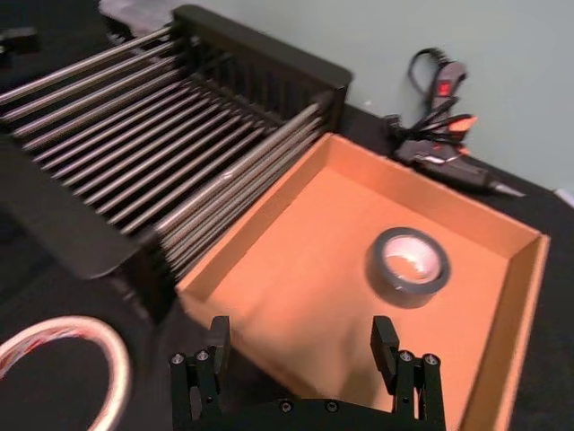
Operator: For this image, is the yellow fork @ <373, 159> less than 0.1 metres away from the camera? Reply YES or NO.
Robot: Yellow fork not visible
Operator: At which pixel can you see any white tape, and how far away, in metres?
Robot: <64, 368>, 0.228 metres
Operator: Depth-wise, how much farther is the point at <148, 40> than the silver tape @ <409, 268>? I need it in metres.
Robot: 0.064
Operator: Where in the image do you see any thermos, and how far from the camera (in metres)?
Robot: Thermos not found
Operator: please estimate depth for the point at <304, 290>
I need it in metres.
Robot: 0.273
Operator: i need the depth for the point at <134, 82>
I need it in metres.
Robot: 0.369
